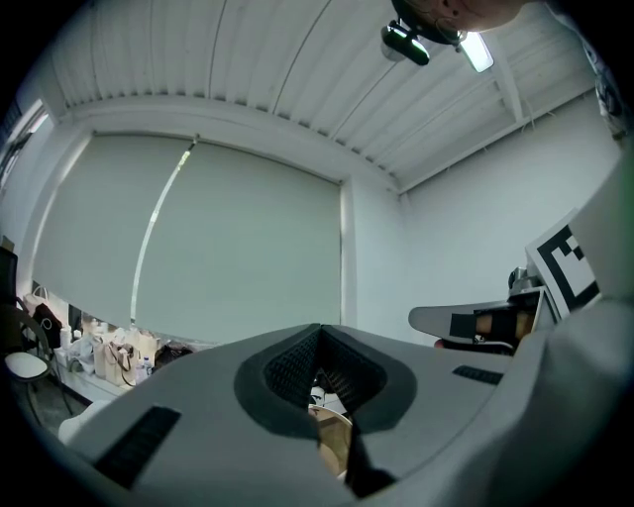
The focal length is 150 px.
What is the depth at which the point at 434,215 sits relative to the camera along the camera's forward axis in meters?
1.687

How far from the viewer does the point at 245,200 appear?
119.9 cm

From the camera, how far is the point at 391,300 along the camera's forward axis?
1457 mm

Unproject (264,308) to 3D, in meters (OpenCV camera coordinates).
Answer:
(-0.419, 0.448, 1.071)

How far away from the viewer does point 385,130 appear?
133.8 centimetres

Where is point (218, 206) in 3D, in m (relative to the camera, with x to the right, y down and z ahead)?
(-0.825, -0.363, 1.077)

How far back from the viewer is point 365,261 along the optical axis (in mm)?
1407

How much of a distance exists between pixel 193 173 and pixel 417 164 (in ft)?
8.795

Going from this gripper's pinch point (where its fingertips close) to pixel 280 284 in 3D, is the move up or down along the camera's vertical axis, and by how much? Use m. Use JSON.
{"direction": "down", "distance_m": 0.227}

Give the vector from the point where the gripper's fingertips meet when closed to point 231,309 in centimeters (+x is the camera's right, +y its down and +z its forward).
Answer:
(-64.1, 37.7, 84.7)

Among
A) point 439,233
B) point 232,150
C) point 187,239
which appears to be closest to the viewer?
point 187,239

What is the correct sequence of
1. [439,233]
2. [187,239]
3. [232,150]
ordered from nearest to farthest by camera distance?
[187,239], [232,150], [439,233]

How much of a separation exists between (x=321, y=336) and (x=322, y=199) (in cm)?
164.6

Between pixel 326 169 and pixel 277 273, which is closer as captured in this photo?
pixel 277 273

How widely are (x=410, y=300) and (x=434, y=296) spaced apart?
1.010 ft

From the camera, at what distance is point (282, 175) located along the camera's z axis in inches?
56.74

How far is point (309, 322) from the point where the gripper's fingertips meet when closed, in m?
1.241

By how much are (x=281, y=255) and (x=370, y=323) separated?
100.9cm

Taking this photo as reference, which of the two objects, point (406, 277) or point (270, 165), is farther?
point (406, 277)

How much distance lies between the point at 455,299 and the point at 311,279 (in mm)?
1650

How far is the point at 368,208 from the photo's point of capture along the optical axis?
1652mm

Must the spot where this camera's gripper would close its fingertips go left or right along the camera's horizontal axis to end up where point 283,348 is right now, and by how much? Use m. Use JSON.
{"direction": "left", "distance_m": 0.027}

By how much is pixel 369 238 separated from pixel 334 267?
0.494m

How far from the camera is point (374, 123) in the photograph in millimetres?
1277

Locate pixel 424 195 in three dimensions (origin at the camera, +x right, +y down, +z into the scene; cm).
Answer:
(152.4, -79.1, 182.7)

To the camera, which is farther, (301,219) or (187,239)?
(301,219)

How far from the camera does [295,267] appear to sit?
128.0cm
